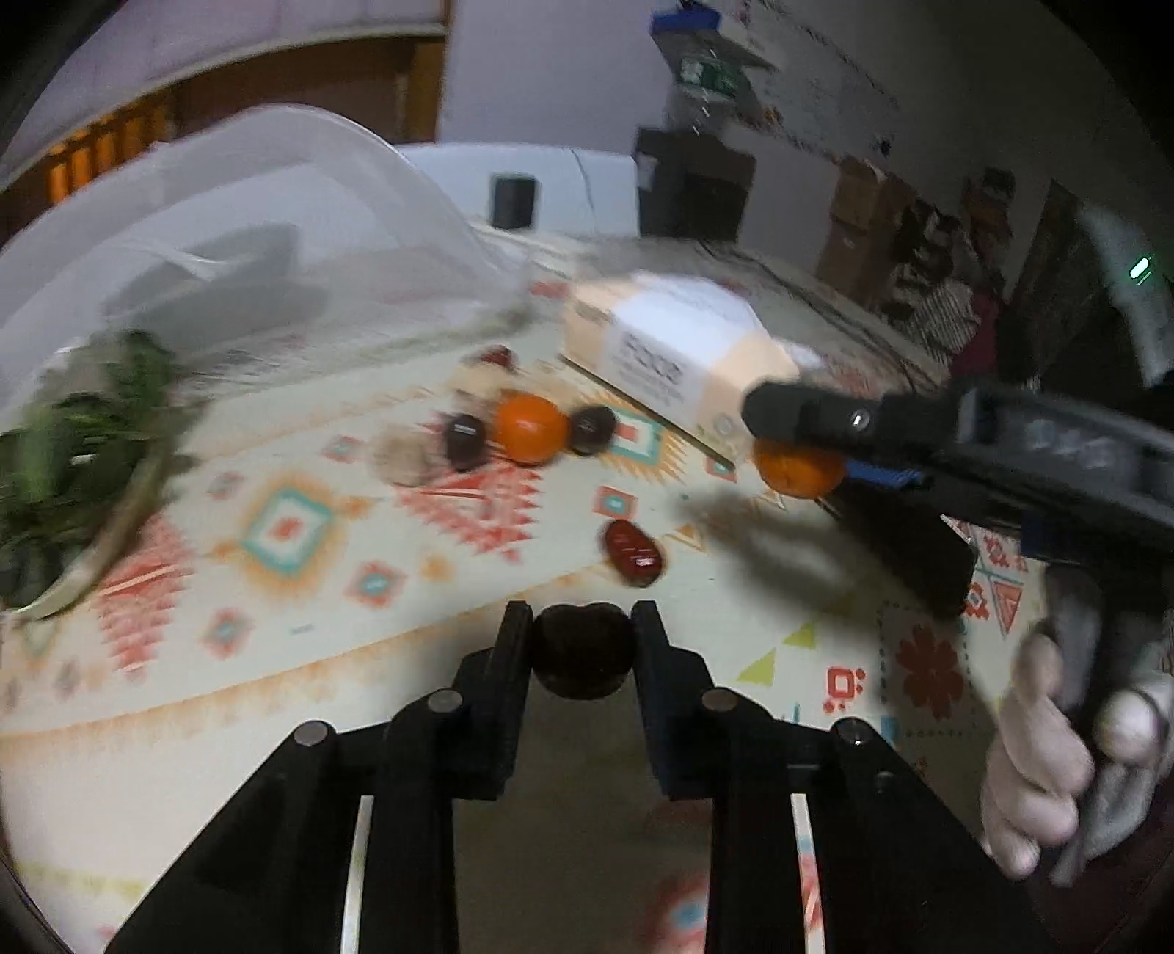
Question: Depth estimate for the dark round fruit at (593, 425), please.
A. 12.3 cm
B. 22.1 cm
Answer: B

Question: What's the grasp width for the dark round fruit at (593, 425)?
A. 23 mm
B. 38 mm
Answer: A

